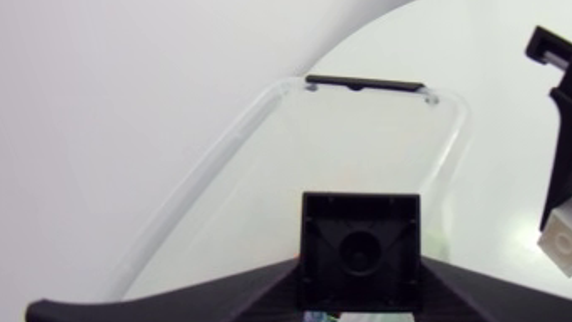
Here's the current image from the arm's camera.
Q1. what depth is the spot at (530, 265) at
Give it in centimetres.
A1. about 29.1cm

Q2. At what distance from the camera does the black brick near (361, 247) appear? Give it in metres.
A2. about 0.099m

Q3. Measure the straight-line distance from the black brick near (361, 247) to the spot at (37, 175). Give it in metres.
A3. about 0.448m

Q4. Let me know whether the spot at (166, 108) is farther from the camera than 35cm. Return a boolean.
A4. true

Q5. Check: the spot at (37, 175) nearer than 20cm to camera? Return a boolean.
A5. false

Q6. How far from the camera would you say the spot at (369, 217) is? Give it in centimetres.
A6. about 10.0cm

